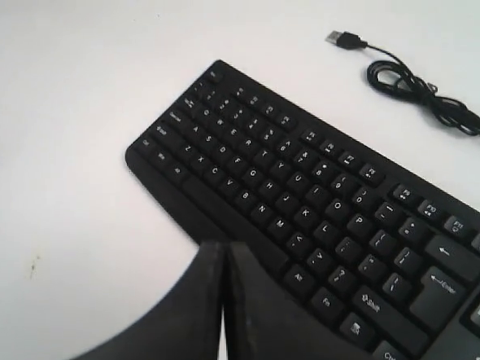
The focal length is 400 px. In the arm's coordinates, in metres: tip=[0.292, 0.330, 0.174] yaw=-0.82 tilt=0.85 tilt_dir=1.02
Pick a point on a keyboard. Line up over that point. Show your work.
Keyboard: at (370, 246)
Spot straight below the gripper: (292, 343)
Error right in the image ≈ 0.059 m
Error up in the image ≈ 0.061 m
Image right, in the arm's axes = (cos(yaw), sin(yaw)) = (cos(-0.82), sin(-0.82)) = (0.682, -0.731)
Image up, in the arm's axes = (-sin(yaw), cos(yaw)) = (0.731, 0.682)
Move = error right * image right + error up * image up = 0.059 * (0.682, -0.731) + 0.061 * (0.731, 0.682) = (0.085, -0.002) m
Target = tip + move = (0.292, 0.330) + (0.085, -0.002) = (0.377, 0.328) m
Length of the move = sqrt(0.085^2 + (-0.002)^2) = 0.085 m
Already lined up (within 0.02 m)? 0.085 >= 0.02, so no
